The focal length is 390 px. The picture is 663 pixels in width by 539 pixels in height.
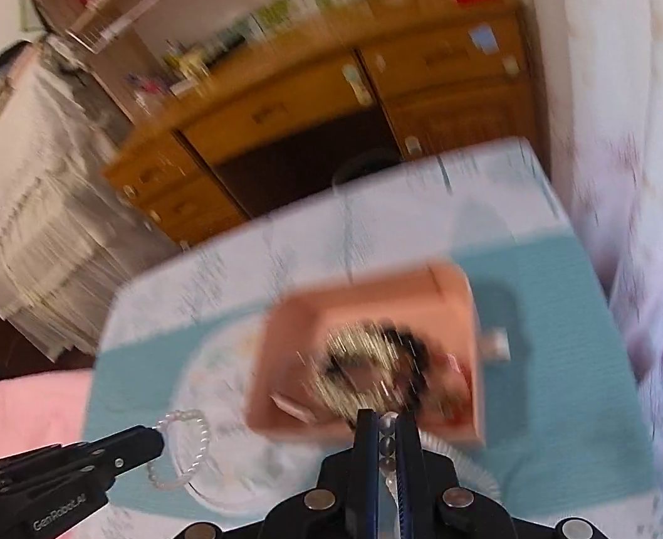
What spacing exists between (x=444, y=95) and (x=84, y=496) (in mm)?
893

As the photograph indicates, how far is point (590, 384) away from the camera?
225 millimetres

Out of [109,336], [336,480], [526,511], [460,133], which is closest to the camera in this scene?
[336,480]

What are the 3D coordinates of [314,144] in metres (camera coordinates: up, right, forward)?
(0.384, -0.058, 1.139)

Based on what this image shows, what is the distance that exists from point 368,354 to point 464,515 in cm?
24.3

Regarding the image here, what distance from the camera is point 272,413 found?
0.305 metres

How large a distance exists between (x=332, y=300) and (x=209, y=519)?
0.244 metres

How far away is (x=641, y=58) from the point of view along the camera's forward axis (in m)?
0.246

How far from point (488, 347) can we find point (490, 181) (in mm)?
210

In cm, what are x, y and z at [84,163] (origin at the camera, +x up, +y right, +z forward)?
(39.3, -85.3, 109.5)

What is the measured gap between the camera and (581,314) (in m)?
0.259

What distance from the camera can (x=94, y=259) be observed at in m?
1.227

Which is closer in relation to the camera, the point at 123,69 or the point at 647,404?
the point at 647,404

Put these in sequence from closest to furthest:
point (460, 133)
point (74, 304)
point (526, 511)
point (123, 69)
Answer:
1. point (526, 511)
2. point (460, 133)
3. point (123, 69)
4. point (74, 304)

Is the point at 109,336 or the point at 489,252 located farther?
the point at 109,336

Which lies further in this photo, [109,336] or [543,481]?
[109,336]

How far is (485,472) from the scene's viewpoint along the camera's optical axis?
22.5cm

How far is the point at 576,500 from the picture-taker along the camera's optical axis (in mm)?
183

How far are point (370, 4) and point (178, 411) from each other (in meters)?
1.048

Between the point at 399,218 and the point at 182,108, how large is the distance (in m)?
0.842

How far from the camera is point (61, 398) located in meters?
0.819

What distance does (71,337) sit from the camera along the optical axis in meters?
1.712

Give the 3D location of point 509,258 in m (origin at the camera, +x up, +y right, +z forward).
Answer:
(0.014, 0.158, 0.320)
